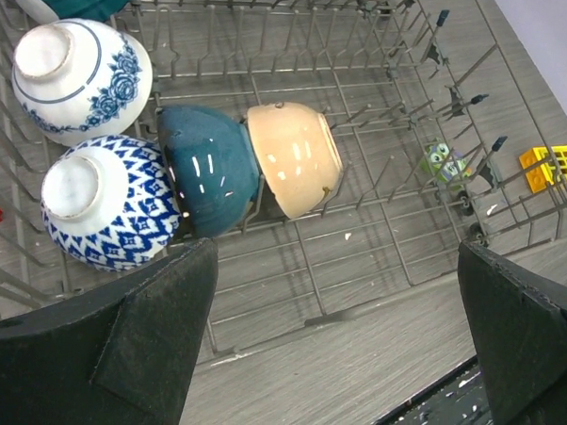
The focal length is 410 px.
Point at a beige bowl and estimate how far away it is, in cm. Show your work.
Position in the image: (298, 155)
Edges: (277, 103), (316, 204)
Span in the image = sqrt((316 - 277)^2 + (204 - 103)^2) = 108 px
Physical span ≈ 10.0 cm
Distance = focal length * physical span / span in the image = 410 * 10.0 / 108 = 38.0 cm
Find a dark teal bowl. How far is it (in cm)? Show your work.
Position in the image: (203, 139)
Edges: (192, 105), (233, 227)
Span in the image = sqrt((233 - 192)^2 + (227 - 105)^2) = 129 px
Physical span ≈ 10.5 cm
Distance = focal length * physical span / span in the image = 410 * 10.5 / 129 = 33.4 cm
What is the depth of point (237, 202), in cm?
33.8
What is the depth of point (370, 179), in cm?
53.1
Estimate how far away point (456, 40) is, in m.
0.706
